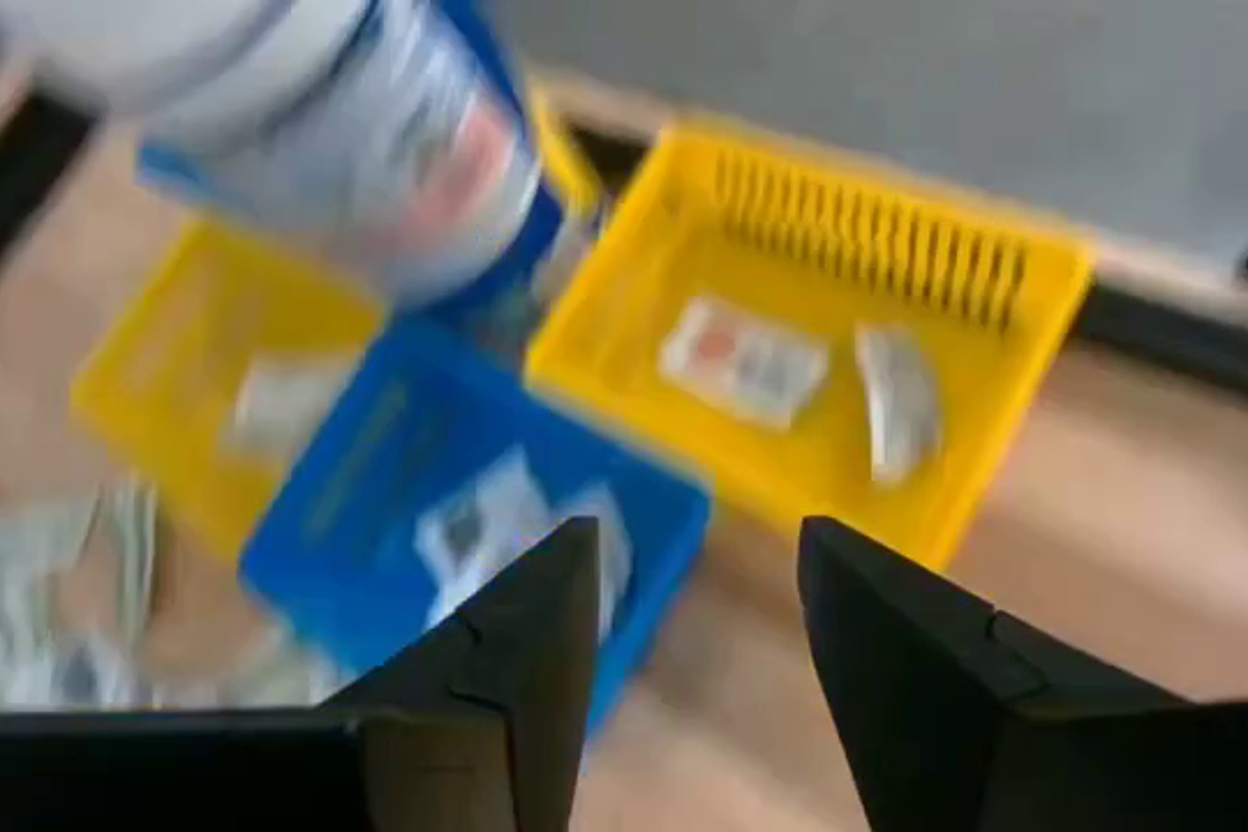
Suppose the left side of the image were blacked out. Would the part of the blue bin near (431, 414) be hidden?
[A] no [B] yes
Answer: [B] yes
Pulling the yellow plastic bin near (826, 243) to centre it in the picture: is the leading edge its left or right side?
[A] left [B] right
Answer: [A] left
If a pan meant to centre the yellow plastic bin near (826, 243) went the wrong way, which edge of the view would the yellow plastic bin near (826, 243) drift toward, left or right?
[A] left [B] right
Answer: [B] right
